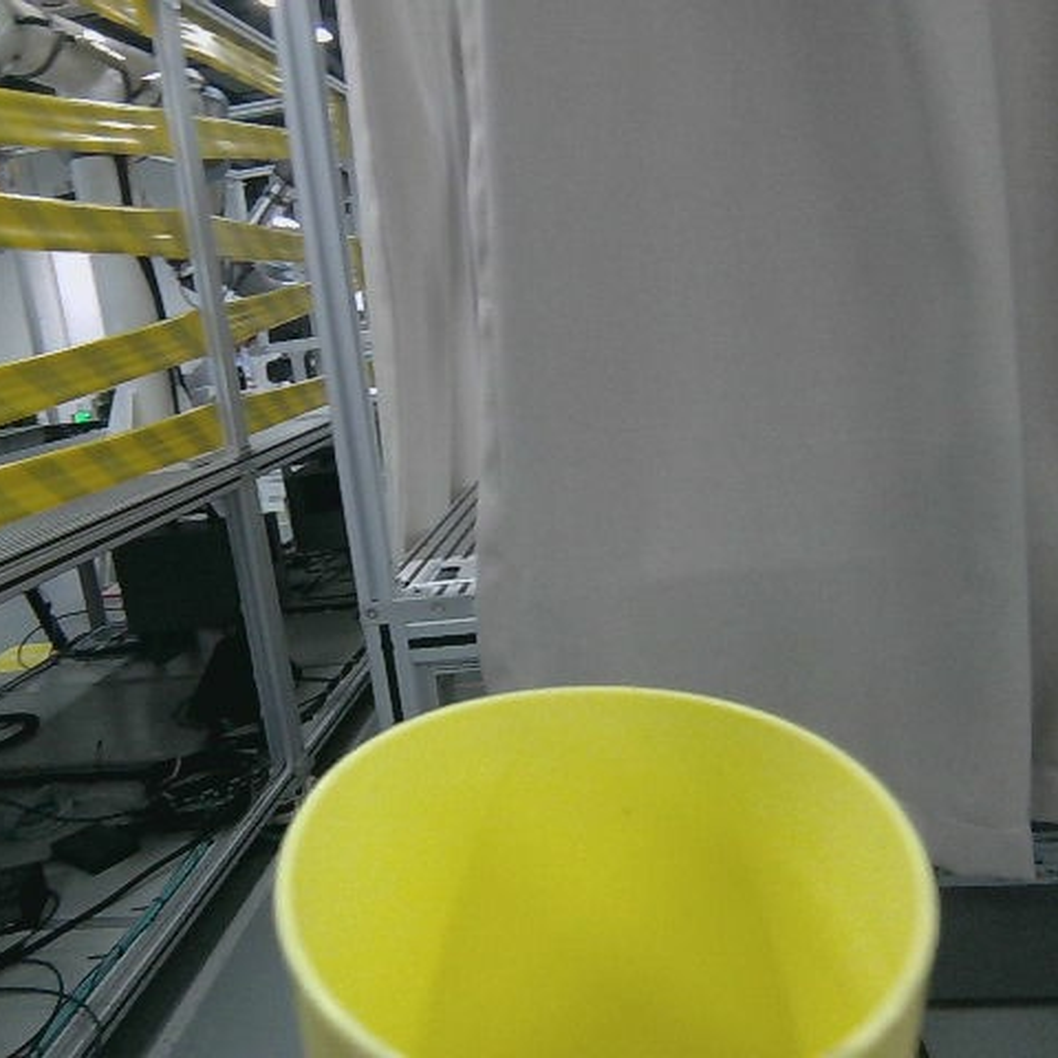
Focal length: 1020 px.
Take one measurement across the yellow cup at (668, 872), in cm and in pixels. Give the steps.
Physical span: about 7.1 cm
Edges: (278, 872), (931, 872)
Span in the image = 931 - 278 = 653 px
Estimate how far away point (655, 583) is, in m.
0.84
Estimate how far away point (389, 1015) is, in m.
0.13
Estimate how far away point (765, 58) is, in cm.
74.2
